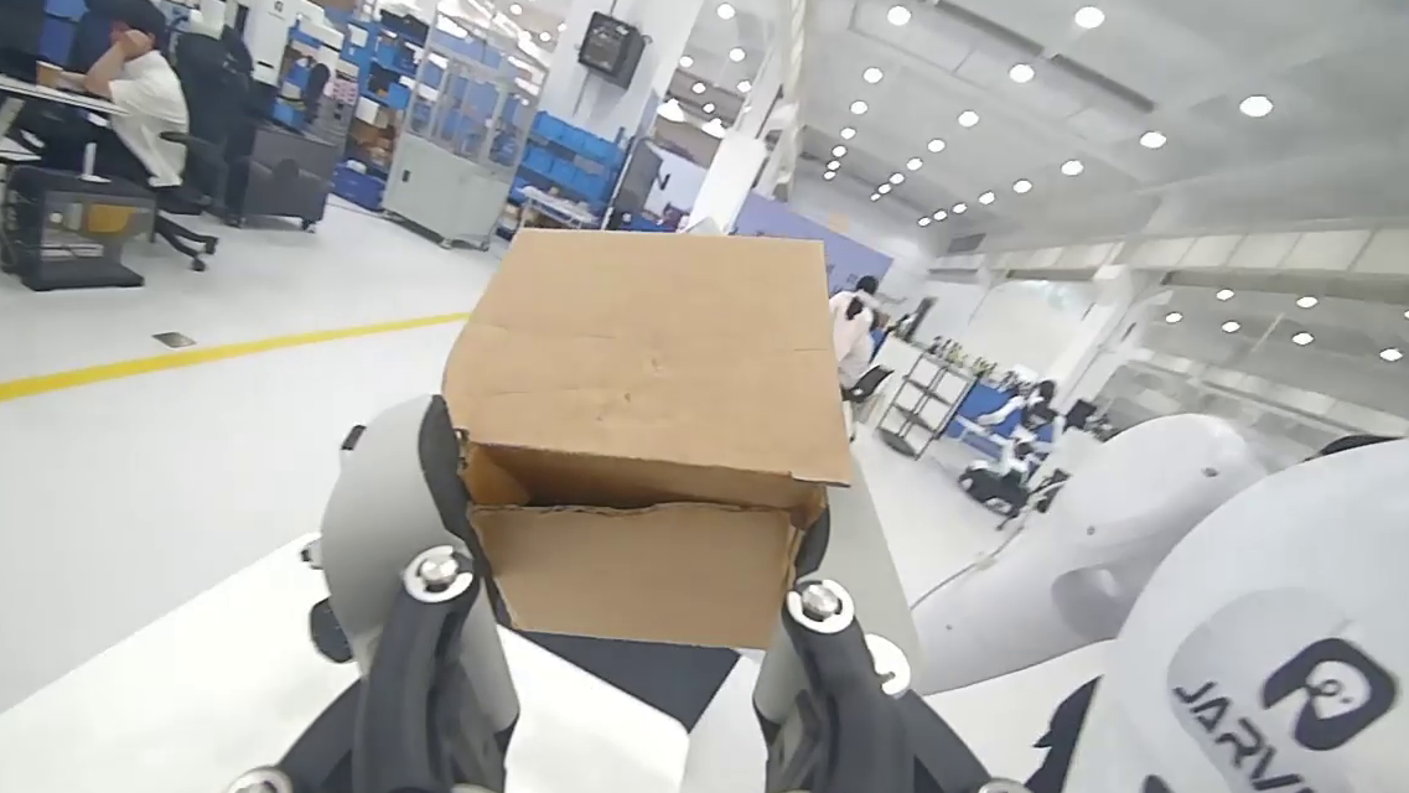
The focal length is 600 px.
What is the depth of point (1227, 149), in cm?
549.5
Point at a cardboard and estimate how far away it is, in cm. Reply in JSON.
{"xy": [647, 411], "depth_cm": 11.4}
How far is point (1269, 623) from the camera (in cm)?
18.4
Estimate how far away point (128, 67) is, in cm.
236.9
